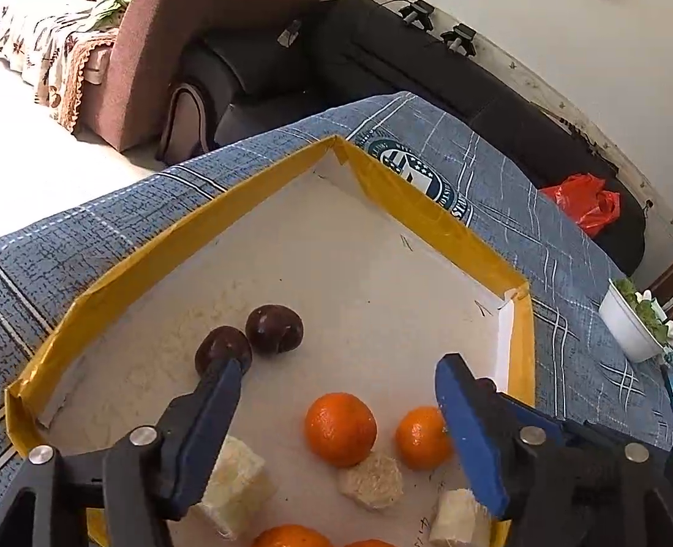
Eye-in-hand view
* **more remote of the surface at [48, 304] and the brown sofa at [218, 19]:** brown sofa at [218, 19]
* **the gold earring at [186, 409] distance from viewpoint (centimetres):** Not visible.
